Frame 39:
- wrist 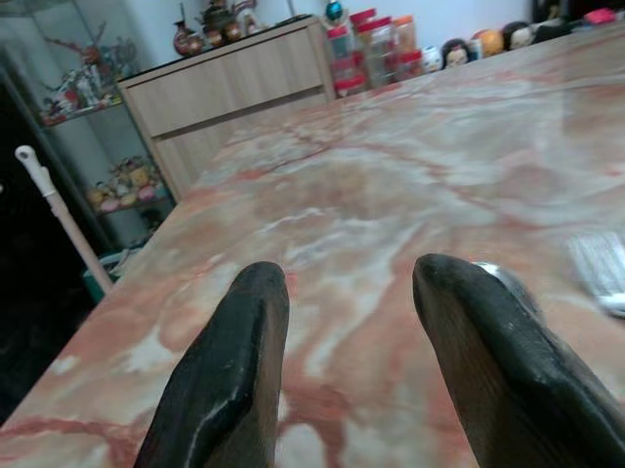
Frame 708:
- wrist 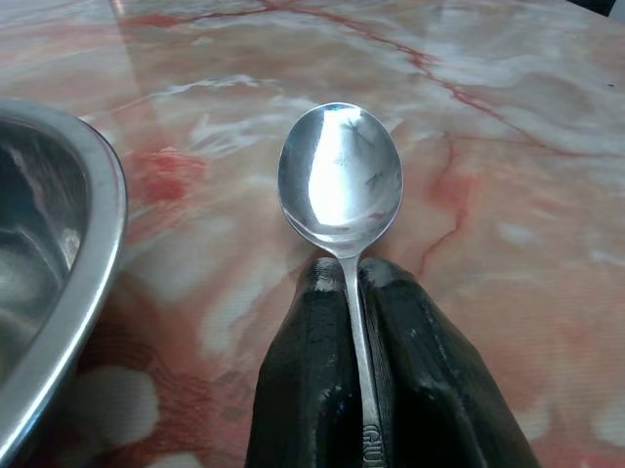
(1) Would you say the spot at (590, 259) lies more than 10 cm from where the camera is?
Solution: Yes
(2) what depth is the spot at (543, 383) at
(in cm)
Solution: 10.4
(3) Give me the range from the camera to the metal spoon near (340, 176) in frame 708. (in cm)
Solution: 12.9
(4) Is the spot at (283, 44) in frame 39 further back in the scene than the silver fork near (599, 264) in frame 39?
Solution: Yes
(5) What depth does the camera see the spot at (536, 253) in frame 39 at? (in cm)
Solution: 23.6
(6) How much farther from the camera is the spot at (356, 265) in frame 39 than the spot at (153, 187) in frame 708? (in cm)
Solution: 11.0
